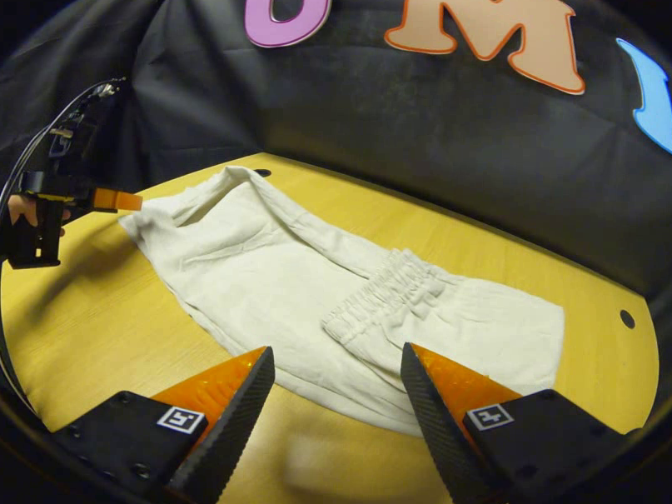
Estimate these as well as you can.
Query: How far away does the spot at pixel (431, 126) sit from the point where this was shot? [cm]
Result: 42.1 centimetres.
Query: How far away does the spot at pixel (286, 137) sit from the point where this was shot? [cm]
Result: 61.0 centimetres.
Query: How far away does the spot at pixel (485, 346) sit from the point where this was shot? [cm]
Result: 21.9 centimetres.
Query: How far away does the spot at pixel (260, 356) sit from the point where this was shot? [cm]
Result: 13.5 centimetres.
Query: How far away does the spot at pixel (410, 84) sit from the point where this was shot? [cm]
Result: 37.7 centimetres.
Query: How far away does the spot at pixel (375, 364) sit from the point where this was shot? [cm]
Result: 20.4 centimetres.
